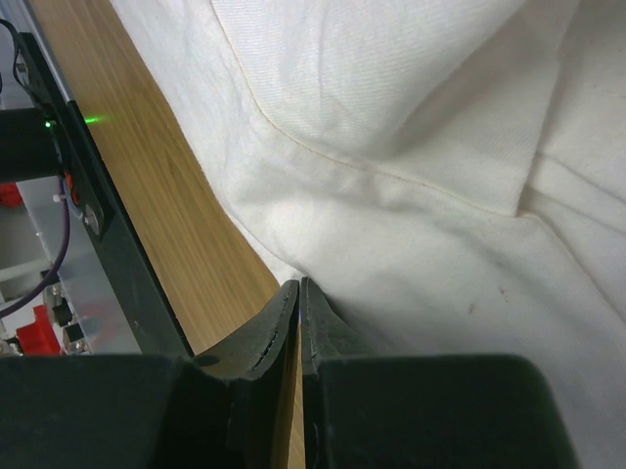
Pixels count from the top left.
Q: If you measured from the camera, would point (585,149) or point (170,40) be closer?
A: Point (585,149)
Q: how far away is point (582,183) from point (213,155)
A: 134 mm
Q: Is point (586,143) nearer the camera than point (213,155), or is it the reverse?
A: Point (586,143)
